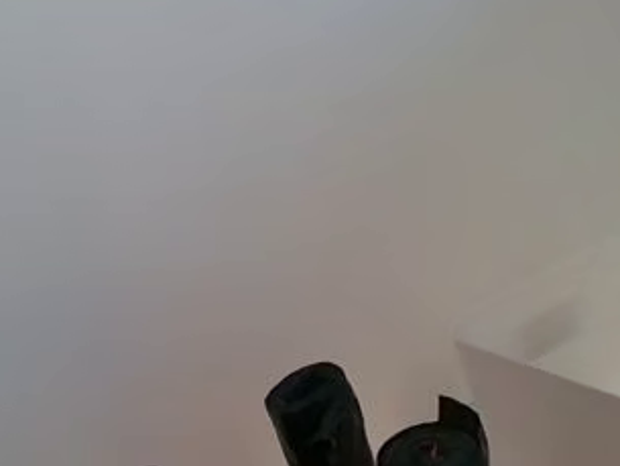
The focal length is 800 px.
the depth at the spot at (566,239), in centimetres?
About 69.2 centimetres
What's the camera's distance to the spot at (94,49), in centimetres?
About 48.6 centimetres
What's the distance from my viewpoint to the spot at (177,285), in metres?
About 0.524 metres
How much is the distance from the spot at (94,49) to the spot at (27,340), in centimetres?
About 17.9 centimetres
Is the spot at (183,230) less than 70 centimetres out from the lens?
Yes
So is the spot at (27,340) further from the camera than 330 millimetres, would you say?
Yes
